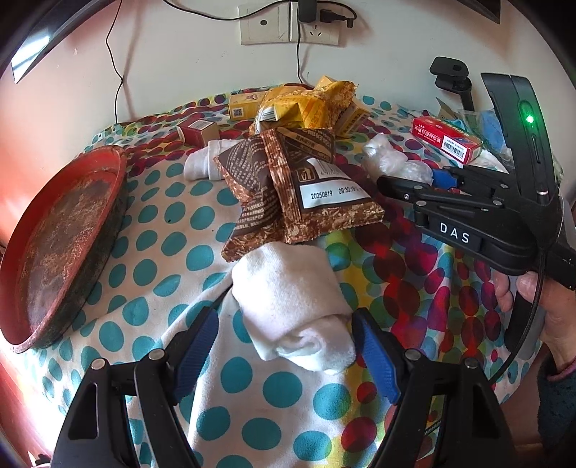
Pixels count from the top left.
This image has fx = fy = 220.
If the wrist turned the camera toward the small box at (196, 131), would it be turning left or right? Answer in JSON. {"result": "left"}
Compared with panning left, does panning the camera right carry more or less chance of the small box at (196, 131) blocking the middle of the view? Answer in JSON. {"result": "less"}
